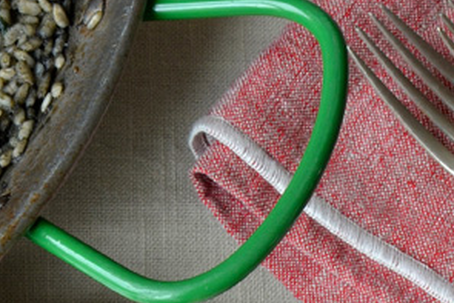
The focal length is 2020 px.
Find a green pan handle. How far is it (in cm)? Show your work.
Position in the image: (287, 200)
Edge pixels: (140, 299), (319, 8)
Apparent size = sqrt((319 - 140)^2 + (299 - 8)^2) = 342 px
True size ≈ 9.3 cm
Distance = focal length * true size / apparent size = 2020 * 9.3 / 342 = 54.9 cm
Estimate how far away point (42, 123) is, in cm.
58.6
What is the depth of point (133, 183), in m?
0.652
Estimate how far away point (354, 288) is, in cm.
62.7
